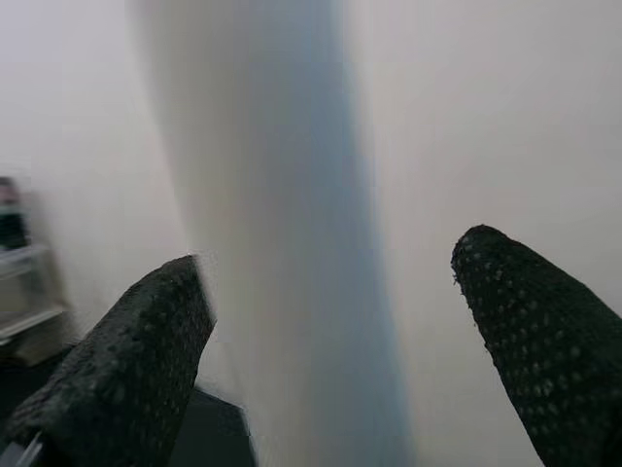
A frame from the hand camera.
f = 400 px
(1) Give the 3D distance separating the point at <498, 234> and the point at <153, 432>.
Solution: Approx. 0.084 meters
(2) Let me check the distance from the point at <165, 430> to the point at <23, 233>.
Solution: Approx. 0.949 meters
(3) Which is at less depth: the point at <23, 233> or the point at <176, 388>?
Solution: The point at <176, 388>
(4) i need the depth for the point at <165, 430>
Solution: Approx. 0.067 meters
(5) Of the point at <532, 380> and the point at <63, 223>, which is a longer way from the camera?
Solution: The point at <63, 223>
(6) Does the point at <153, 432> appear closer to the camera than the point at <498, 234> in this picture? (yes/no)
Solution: Yes
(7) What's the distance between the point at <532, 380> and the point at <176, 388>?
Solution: Approx. 0.064 meters
